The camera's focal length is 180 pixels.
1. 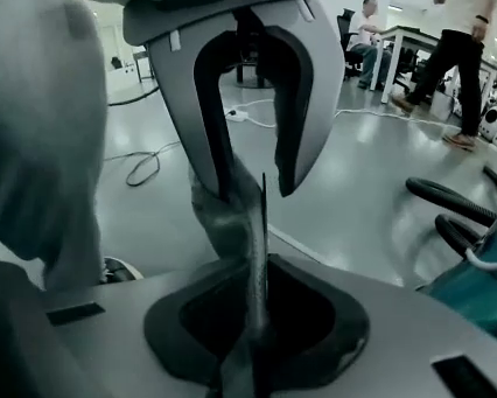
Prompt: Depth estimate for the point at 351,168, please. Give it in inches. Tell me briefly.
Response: 23.3 inches or so.

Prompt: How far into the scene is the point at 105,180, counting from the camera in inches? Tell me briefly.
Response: 23.2 inches or so.

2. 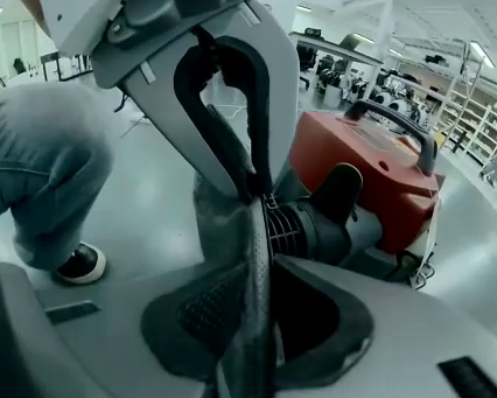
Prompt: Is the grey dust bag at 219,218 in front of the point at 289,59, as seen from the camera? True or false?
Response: False

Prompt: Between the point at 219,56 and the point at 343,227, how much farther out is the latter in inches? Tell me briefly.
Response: Approximately 1.5 inches.

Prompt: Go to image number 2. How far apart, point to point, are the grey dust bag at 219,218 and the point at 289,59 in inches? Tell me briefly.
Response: 4.7 inches

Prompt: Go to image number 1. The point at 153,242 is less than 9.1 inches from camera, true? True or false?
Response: False

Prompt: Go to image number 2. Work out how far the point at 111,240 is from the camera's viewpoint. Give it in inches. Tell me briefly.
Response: Looks like 18.8 inches.

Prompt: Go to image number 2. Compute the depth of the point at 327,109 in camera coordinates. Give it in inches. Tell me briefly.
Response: 76.2 inches or so.

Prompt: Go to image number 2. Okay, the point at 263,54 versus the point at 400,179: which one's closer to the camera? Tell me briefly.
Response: The nearer one is the point at 263,54.

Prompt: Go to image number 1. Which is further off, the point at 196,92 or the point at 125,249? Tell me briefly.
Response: The point at 125,249 is the farther one.

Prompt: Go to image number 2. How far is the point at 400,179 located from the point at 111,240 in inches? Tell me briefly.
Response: Approximately 26.4 inches.

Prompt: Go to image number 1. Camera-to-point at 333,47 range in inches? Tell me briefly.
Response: Somewhere near 3.1 inches.

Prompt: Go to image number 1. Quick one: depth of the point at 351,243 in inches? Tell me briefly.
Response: It's about 15.8 inches away.

